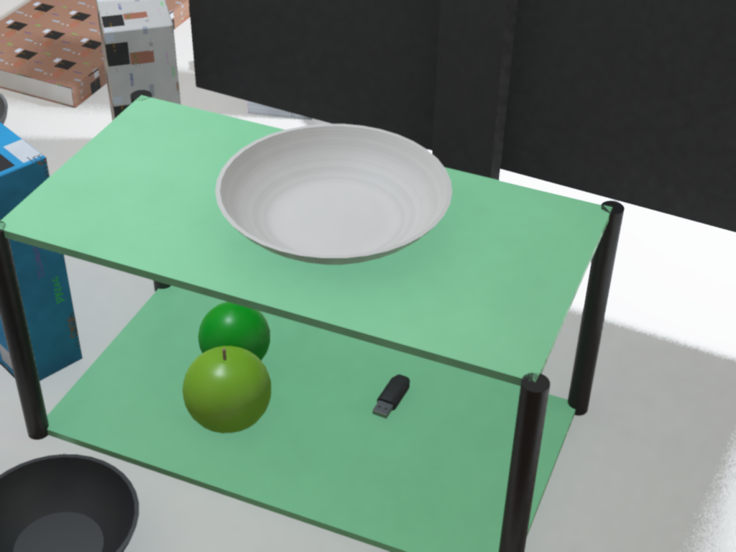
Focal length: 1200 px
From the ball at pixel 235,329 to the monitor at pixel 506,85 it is 29.9 cm.
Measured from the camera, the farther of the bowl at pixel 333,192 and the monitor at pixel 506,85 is the monitor.
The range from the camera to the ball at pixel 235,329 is 91.7 cm.
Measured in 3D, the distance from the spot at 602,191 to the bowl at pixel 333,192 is 29.4 cm.
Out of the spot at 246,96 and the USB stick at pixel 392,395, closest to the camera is the USB stick at pixel 392,395.
